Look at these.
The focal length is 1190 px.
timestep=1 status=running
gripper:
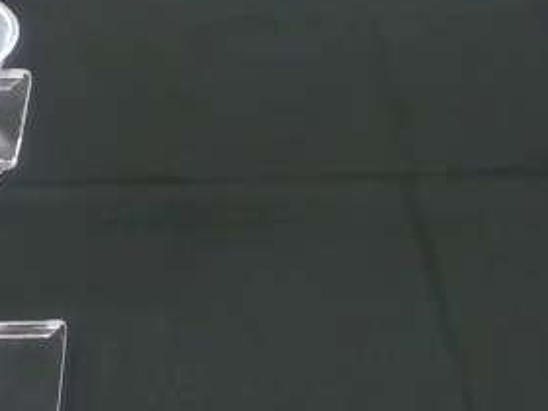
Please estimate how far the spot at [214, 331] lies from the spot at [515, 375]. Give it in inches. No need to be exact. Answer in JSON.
{"estimate_in": 7}
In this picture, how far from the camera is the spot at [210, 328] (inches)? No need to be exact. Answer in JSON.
{"estimate_in": 27}
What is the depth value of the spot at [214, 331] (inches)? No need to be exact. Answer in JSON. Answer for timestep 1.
{"estimate_in": 27}
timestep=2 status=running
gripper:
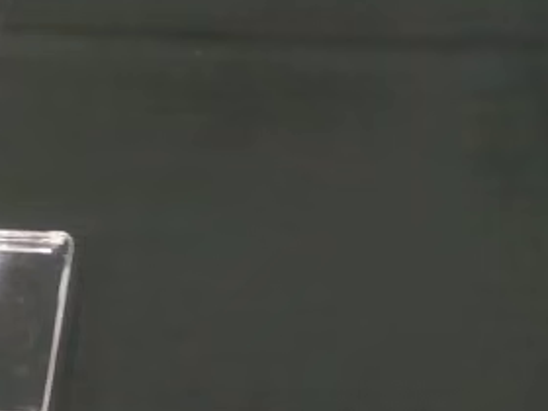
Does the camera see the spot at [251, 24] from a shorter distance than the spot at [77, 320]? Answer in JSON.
{"estimate": false}
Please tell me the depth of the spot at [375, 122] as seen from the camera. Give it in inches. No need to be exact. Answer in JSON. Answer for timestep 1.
{"estimate_in": 34}
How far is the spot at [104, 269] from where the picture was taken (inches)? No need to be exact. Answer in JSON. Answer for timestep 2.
{"estimate_in": 20}
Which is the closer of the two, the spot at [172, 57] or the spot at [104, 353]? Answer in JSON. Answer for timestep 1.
{"estimate": "spot at [104, 353]"}
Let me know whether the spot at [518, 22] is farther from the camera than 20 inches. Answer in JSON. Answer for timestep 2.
{"estimate": true}
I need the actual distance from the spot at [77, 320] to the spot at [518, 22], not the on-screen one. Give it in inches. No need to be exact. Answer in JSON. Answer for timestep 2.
{"estimate_in": 11}
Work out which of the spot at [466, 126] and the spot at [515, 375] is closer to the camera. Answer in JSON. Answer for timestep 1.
{"estimate": "spot at [515, 375]"}
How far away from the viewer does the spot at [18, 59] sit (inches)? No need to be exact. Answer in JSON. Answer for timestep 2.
{"estimate_in": 24}
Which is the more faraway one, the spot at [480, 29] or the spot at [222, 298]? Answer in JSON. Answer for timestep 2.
{"estimate": "spot at [480, 29]"}
